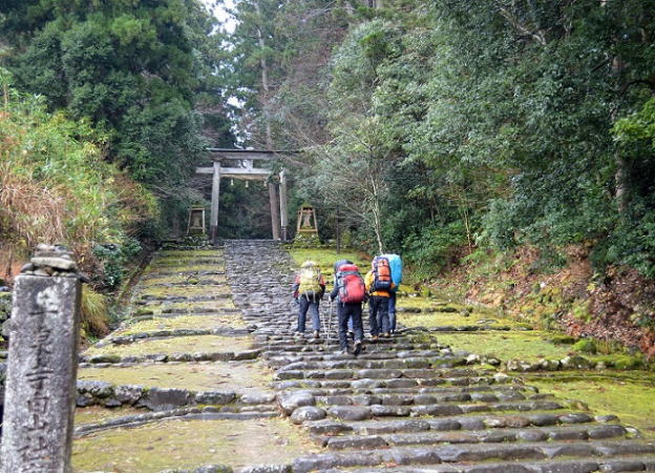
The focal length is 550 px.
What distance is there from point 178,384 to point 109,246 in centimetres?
840

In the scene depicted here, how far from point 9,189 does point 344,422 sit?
6.67 metres

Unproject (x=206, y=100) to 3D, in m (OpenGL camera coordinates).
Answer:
(-6.66, 7.47, -30.39)

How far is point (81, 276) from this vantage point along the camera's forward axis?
413 centimetres

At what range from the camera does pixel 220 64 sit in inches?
1291

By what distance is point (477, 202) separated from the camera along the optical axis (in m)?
14.5

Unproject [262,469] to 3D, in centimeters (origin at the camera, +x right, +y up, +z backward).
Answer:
(-49, -177, -421)

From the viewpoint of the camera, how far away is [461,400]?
6.13 metres

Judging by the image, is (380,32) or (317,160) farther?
(317,160)

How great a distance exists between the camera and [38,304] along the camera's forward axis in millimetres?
3826

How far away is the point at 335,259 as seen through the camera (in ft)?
66.2

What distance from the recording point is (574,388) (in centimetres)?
720

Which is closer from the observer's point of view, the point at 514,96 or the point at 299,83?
the point at 514,96

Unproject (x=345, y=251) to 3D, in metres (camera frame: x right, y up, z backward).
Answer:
(0.74, -0.61, -22.27)

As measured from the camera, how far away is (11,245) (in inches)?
362

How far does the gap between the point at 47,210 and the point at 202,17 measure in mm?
26486

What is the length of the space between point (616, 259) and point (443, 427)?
13.5ft

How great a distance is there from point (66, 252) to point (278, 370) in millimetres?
3849

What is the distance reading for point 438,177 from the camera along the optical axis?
15.4 meters

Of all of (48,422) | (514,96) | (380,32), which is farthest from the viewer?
(380,32)

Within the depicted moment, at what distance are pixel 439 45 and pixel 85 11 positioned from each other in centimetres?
1322

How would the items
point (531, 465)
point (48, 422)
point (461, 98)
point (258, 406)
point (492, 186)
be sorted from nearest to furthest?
point (48, 422), point (531, 465), point (258, 406), point (461, 98), point (492, 186)

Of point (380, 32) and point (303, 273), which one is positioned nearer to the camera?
point (303, 273)
